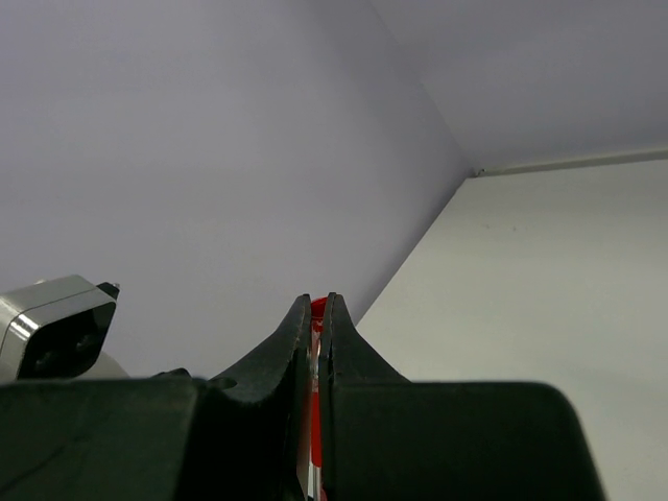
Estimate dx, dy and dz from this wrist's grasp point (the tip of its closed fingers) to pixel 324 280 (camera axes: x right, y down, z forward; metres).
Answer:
(-0.015, 0.025, 0.533)

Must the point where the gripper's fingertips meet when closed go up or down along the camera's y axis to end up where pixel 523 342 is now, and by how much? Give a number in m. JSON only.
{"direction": "down", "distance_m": 0.084}

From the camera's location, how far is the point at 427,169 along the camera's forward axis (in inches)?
30.29

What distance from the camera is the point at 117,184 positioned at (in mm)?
521

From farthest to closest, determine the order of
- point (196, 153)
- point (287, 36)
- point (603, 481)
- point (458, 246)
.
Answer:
1. point (458, 246)
2. point (287, 36)
3. point (196, 153)
4. point (603, 481)

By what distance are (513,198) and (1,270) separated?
71.8 cm

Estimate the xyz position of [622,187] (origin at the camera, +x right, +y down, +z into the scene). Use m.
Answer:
(0.386, -0.089, 0.550)

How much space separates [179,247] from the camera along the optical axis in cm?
56.6

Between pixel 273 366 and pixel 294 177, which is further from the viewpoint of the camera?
pixel 294 177

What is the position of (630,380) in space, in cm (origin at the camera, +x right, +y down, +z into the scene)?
(27.1, 11.7, 37.6)

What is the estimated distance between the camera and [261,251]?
62.5 cm

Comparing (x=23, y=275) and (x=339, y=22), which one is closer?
(x=23, y=275)

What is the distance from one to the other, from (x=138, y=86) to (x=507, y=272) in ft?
1.798

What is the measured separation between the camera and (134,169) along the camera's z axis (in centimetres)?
53.0

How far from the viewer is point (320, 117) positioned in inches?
25.80

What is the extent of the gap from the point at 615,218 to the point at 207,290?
55.2cm

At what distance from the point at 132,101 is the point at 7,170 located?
161 mm

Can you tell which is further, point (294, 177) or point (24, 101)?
point (294, 177)

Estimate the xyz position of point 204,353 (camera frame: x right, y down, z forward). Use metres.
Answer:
(-0.190, 0.143, 0.591)

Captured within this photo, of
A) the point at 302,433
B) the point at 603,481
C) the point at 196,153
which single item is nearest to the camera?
the point at 302,433

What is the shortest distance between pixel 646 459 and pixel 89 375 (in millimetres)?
403

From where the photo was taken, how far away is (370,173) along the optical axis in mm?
708

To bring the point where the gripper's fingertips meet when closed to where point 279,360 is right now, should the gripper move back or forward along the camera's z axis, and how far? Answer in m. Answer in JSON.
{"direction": "back", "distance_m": 0.061}

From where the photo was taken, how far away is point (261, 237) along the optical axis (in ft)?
2.044

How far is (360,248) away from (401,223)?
96 millimetres

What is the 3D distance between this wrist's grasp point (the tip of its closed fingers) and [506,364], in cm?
38.8

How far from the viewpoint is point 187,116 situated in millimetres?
557
